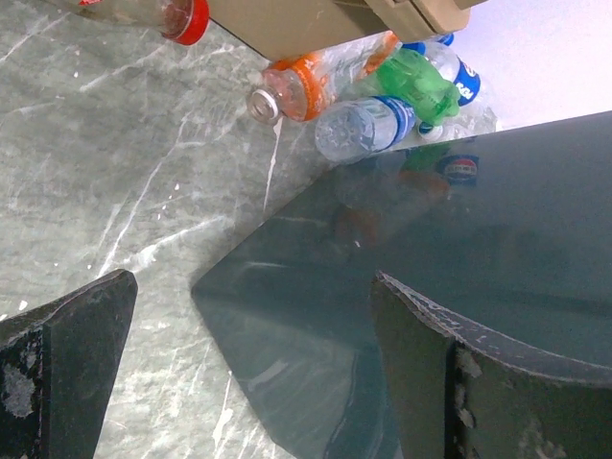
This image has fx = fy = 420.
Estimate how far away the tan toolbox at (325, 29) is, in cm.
34.8
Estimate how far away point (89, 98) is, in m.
0.298
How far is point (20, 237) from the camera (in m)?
0.270
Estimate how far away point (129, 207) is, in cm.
32.1
